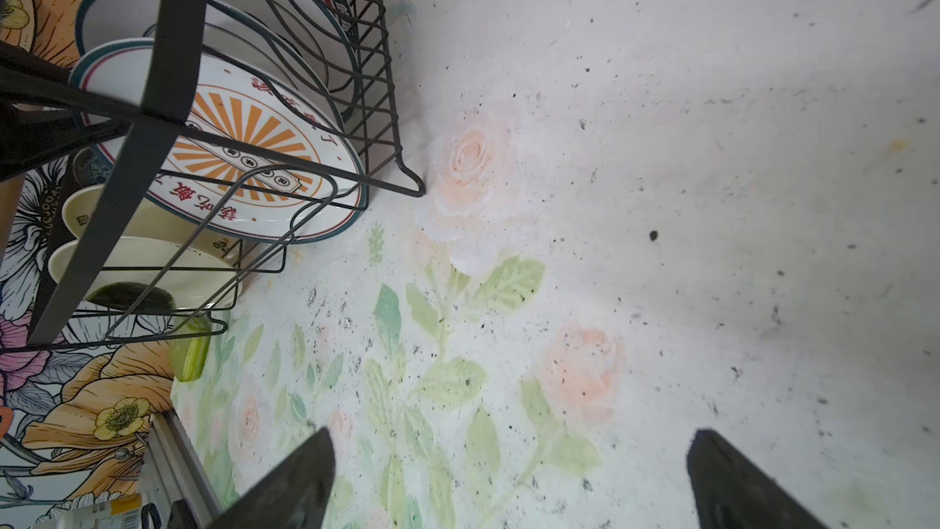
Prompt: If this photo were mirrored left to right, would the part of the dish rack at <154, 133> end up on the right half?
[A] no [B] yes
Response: [B] yes

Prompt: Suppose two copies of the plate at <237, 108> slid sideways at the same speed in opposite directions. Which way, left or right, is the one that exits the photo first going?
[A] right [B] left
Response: [B] left

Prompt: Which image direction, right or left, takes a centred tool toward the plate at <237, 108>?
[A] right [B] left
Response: [B] left

